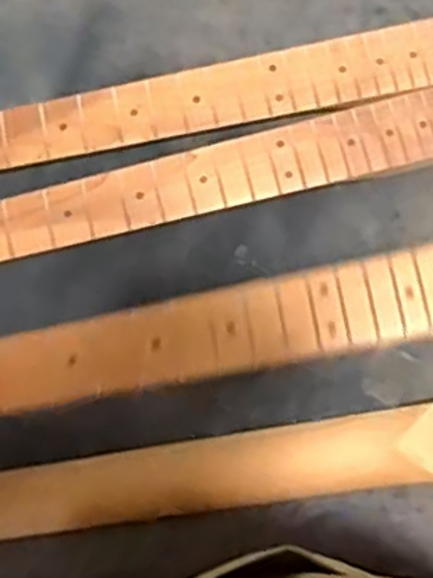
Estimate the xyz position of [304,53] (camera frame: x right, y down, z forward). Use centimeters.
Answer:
(6.8, -18.4, 60.2)

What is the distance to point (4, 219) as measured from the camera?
1.977ft

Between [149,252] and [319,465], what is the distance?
0.202 metres

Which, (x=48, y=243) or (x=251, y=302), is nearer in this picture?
(x=251, y=302)

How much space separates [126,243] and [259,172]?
114 millimetres

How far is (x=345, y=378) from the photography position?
0.605 meters

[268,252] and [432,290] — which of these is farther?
[268,252]

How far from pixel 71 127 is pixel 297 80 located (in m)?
0.176

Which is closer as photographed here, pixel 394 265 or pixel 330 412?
pixel 394 265

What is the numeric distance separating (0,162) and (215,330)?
0.223 metres

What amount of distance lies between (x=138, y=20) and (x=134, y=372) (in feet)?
0.964

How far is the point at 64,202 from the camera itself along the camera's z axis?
1.973 ft

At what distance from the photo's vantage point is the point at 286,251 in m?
0.614

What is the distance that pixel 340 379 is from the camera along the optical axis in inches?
23.83

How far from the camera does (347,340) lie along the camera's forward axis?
0.501 metres

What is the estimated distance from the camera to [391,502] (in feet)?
1.927

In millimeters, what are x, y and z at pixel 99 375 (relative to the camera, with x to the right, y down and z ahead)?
(-73, 53, 527)

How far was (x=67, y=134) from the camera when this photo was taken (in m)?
0.611

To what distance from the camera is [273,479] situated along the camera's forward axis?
60.1cm

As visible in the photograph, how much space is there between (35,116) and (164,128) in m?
0.098

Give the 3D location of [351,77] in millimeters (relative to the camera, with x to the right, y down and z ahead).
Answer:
(104, -164, 596)
